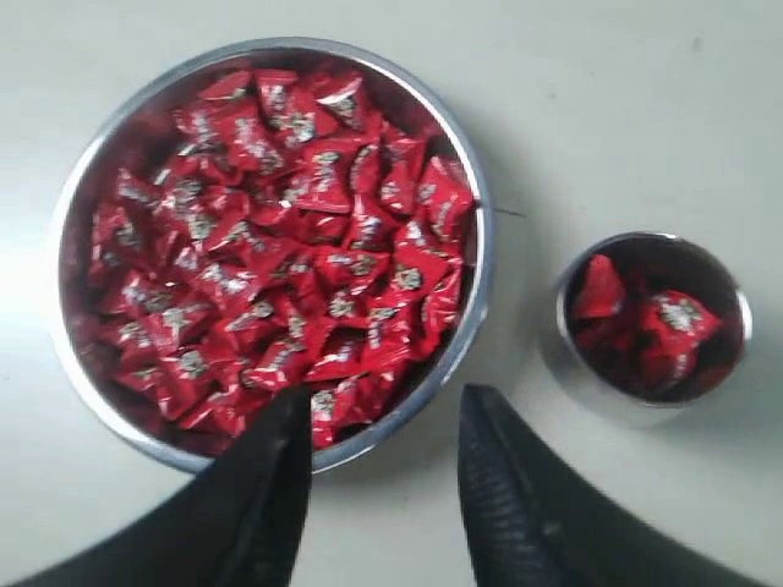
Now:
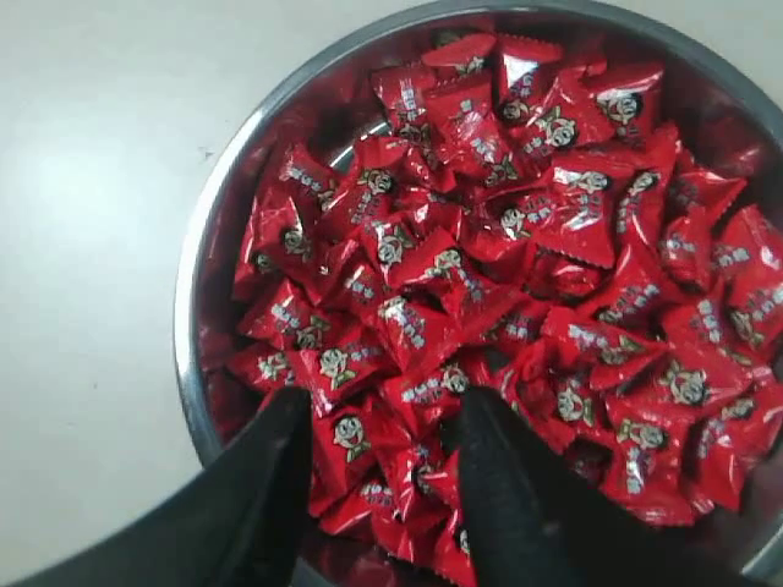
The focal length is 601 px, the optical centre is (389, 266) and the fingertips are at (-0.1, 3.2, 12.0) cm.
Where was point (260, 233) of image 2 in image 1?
[103, 237]
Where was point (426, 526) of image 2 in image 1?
[252, 407]
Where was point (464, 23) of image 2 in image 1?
[228, 66]
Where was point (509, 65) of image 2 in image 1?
[264, 90]
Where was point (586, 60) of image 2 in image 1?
[317, 78]
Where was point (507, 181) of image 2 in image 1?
[275, 169]
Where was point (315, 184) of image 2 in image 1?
[143, 197]
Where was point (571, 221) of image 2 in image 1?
[319, 187]
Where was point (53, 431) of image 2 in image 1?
out of view
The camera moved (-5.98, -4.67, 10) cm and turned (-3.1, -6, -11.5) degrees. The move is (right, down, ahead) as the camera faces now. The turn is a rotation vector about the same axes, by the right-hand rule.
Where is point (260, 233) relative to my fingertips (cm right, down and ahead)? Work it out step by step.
In image 1: (103, 237)
Lens distortion: small
Corrected for the turn = (103, 237) rotated by (3.1, 6, 11.5) degrees = (189, 158)
Shift in y = 158 − 233 = -75 px
Pixels from centre = 158 − 266 = -108 px
Depth = (focal length × move down − pixels from centre × move ahead) ÷ shift = (601 × (-4.67) − (-108) × 10) ÷ (-75) = (-2806.67 − (-1080)) ÷ (-75) = -1726.67 ÷ (-75) = 23.0 cm
Right of the camera = (x − centre x) × depth ÷ focal length = (260 − 389) × 23.0 ÷ 601 = -4.9 cm
Down from the camera = (y − centre y) × depth ÷ focal length = (233 − 266) × 23.0 ÷ 601 = -1.3 cm
Offset = (right, down, depth) − fingertips = (-4.9, -1.3, 23.0) − (-0.1, 3.2, 12.0) = (-4.8, -4.5, 11.0) cm
Is that point where the fingertips would close? no
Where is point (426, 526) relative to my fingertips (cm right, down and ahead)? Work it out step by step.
In image 1: (252, 407)
Lens distortion: small
Corrected for the turn = (252, 407) rotated by (3.1, 6, 11.5) degrees = (296, 348)
Shift in y = 348 − 526 = -178 px
Pixels from centre = 348 − 266 = 82 px
Depth = (focal length × move down − pixels from centre × move ahead) ÷ shift = (601 × (-4.67) − 82 × 10) ÷ (-178) = (-2806.67 − 820) ÷ (-178) = -3626.67 ÷ (-178) = 20.4 cm
Right of the camera = (x − centre x) × depth ÷ focal length = (426 − 389) × 20.4 ÷ 601 = 1.3 cm
Down from the camera = (y − centre y) × depth ÷ focal length = (526 − 266) × 20.4 ÷ 601 = 8.8 cm
Offset = (right, down, depth) − fingertips = (1.3, 8.8, 20.4) − (-0.1, 3.2, 12.0) = (1.4, 5.6, 8.4) cm
Is that point where the fingertips would close? no
